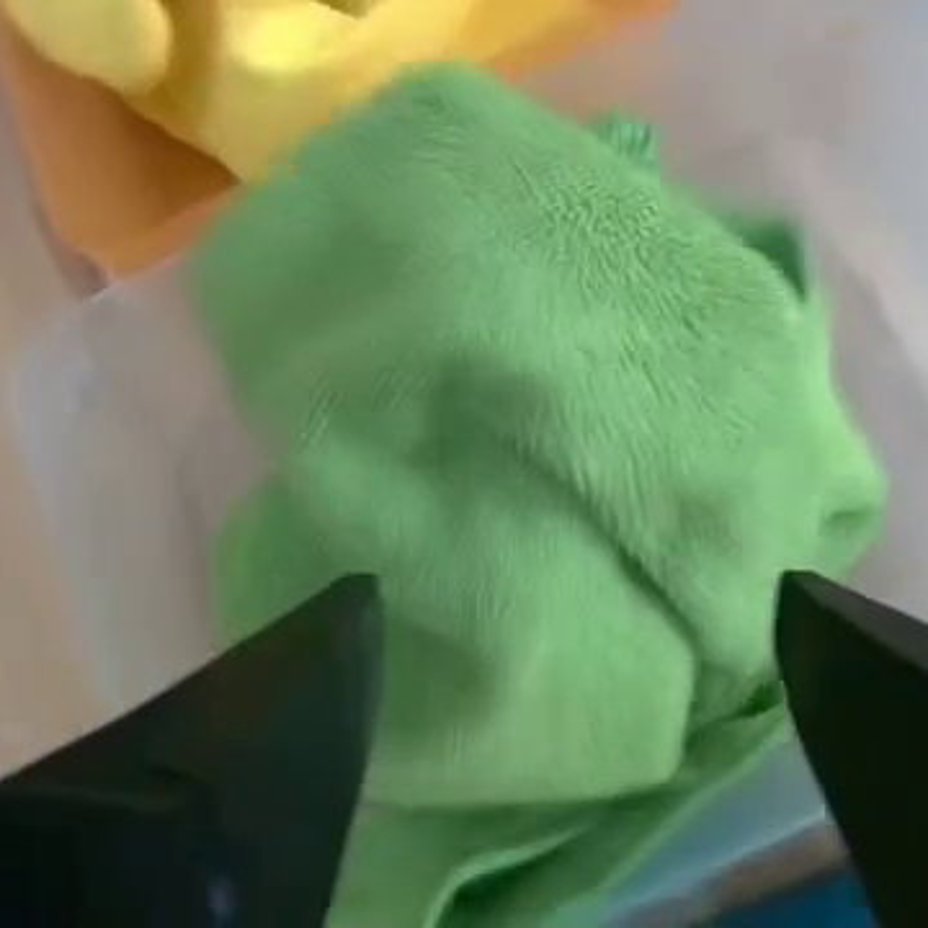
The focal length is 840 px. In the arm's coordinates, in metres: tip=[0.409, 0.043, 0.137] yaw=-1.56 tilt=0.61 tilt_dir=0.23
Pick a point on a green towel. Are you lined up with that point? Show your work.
Green towel: pixel (534, 465)
Going straight down, the gripper lands at: (603, 627)
Offset right in the picture ~ -0.011 m
Offset up in the picture ~ 0.027 m
Picture right, in the arm's axes = (cos(yaw), sin(yaw)) = (cos(-1.56), sin(-1.56)) = (0.011, -1.000)
Picture up, in the arm's axes = (-sin(yaw), cos(yaw)) = (1.000, 0.011)
Move = offset right * picture right + offset up * picture up = -0.011 * (0.011, -1.000) + 0.027 * (1.000, 0.011) = (0.027, 0.011) m
New position = tip + move = (0.409, 0.043) + (0.027, 0.011) = (0.436, 0.054) m
Distance to move = sqrt(0.027**2 + 0.011**2) = 0.029 m
Lined up (within 0.02 m)? 0.029 >= 0.02, so no
